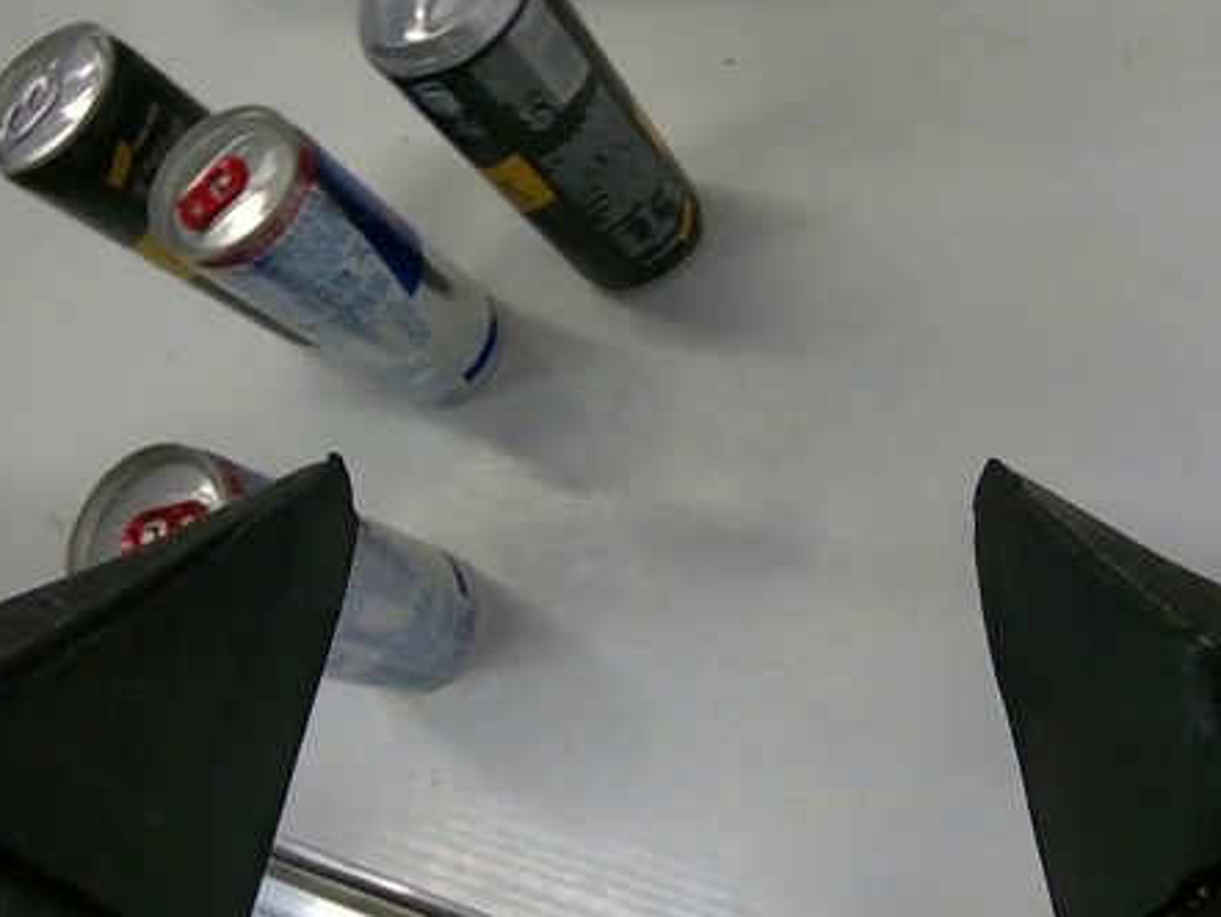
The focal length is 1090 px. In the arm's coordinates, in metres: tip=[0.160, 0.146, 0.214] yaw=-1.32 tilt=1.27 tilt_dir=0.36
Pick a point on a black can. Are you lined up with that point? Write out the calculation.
Black can: pixel (540, 106)
Going straight down, the gripper lands at: (903, 661)
Offset right in the picture ≈ -0.078 m
Offset up in the picture ≈ 0.147 m
Picture right, in the arm's axes = (cos(yaw), sin(yaw)) = (cos(-1.32), sin(-1.32)) = (0.248, -0.969)
Picture up, in the arm's axes = (-sin(yaw), cos(yaw)) = (0.969, 0.248)
Move = offset right · picture right + offset up · picture up = -0.078 · (0.248, -0.969) + 0.147 · (0.969, 0.248) = (0.123, 0.112) m
Target = tip + move = (0.160, 0.146) + (0.123, 0.112) = (0.283, 0.258) m
Distance to move = √(0.123² + 0.112²) = 0.166 m
Lined up (within 0.02 m)? 0.166 ≥ 0.02, so no
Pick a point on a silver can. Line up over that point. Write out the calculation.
Silver can: pixel (327, 269)
Going straight down, the gripper lands at: (903, 661)
Offset right in the picture ≈ -0.152 m
Offset up in the picture ≈ 0.109 m
Picture right, in the arm's axes = (cos(yaw), sin(yaw)) = (cos(-1.32), sin(-1.32)) = (0.248, -0.969)
Picture up, in the arm's axes = (-sin(yaw), cos(yaw)) = (0.969, 0.248)
Move = offset right · picture right + offset up · picture up = -0.152 · (0.248, -0.969) + 0.109 · (0.969, 0.248) = (0.068, 0.174) m
Target = tip + move = (0.160, 0.146) + (0.068, 0.174) = (0.228, 0.320) m
Distance to move = √(0.068² + 0.174²) = 0.187 m
Lined up to begin with (within 0.02 m)? 0.187 ≥ 0.02, so no
